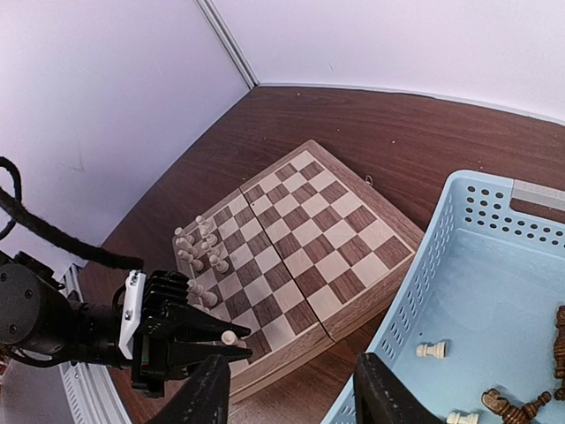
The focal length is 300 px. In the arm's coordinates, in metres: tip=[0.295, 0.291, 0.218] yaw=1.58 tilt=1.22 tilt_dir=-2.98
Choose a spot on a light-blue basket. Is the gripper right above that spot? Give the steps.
Light-blue basket: at (481, 291)
Spot straight below the gripper: (380, 408)
Offset right in the image ≈ 0.122 m
Offset up in the image ≈ 0.089 m
Image right, in the arm's axes = (cos(yaw), sin(yaw)) = (cos(1.58), sin(1.58)) = (-0.009, 1.000)
Image up, in the arm's axes = (-sin(yaw), cos(yaw)) = (-1.000, -0.009)
Move = offset right × image right + offset up × image up = 0.122 × (-0.009, 1.000) + 0.089 × (-1.000, -0.009) = (-0.090, 0.121) m
Goal = tip + move = (0.295, 0.291) + (-0.090, 0.121) = (0.205, 0.412) m
Distance to move = √((-0.090)² + 0.121²) = 0.151 m
Lined up (within 0.02 m)? 0.151 ≥ 0.02, so no
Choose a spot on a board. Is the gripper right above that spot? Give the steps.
Board: at (316, 247)
Spot straight below the gripper: (380, 408)
Offset right in the image ≈ -0.041 m
Offset up in the image ≈ 0.183 m
Image right, in the arm's axes = (cos(yaw), sin(yaw)) = (cos(1.58), sin(1.58)) = (-0.009, 1.000)
Image up, in the arm's axes = (-sin(yaw), cos(yaw)) = (-1.000, -0.009)
Move = offset right × image right + offset up × image up = -0.041 × (-0.009, 1.000) + 0.183 × (-1.000, -0.009) = (-0.183, -0.043) m
Goal = tip + move = (0.295, 0.291) + (-0.183, -0.043) = (0.112, 0.248) m
Distance to move = √((-0.183)² + (-0.043)²) = 0.188 m
Lined up (within 0.02 m)? 0.188 ≥ 0.02, so no
